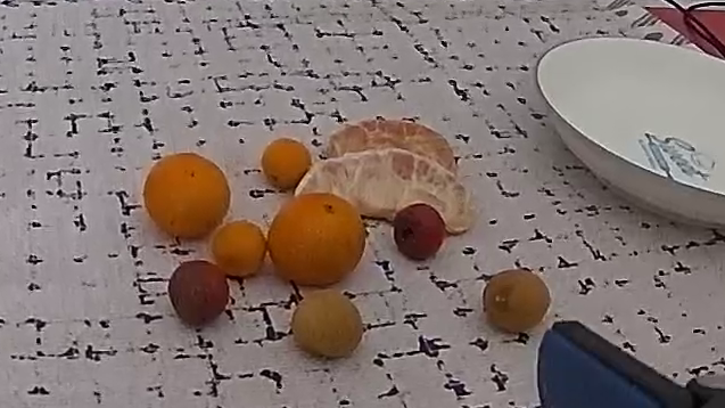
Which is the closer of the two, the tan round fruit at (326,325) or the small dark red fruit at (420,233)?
The tan round fruit.
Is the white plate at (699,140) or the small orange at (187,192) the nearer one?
The small orange.
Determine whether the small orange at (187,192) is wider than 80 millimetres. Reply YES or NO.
NO.
